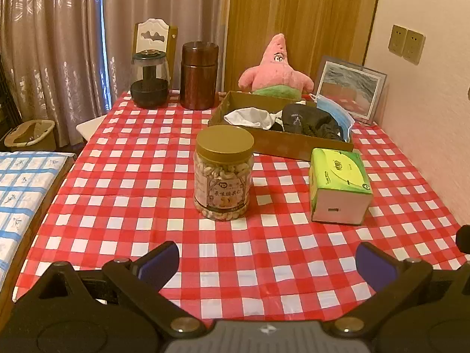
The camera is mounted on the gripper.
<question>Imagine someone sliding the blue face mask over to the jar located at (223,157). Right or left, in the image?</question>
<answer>left</answer>
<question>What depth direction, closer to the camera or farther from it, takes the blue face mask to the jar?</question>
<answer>closer</answer>
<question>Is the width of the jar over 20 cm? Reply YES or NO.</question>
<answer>NO</answer>
